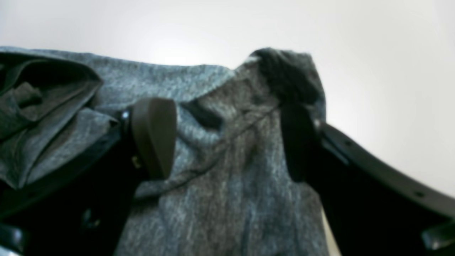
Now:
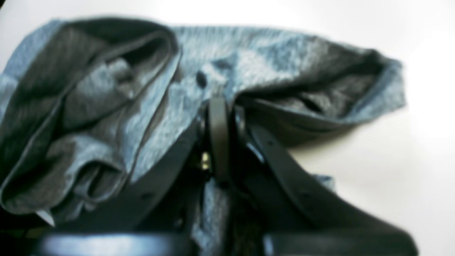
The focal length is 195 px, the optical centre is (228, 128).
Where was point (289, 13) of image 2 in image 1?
[202, 51]
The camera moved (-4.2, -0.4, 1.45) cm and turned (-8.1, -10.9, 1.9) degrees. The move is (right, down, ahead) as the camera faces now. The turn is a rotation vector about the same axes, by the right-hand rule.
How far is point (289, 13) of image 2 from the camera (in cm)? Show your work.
Same point in image 1: (202, 51)
Lens distortion: small
With the camera's turn undone = (202, 51) rotated by (8.1, 10.9, -1.9) degrees = (236, 18)
Disparity in x = 236 - 289 = -53 px
Pixels from centre = 236 - 228 = 8 px
Depth = (focal length * move right - pixels from centre * move ahead) / disparity = (195 * (-4.2) - 8 * 1.45) / (-53) = (-819 - 11.6) / (-53) = -830.6 / (-53) = 15.7 cm
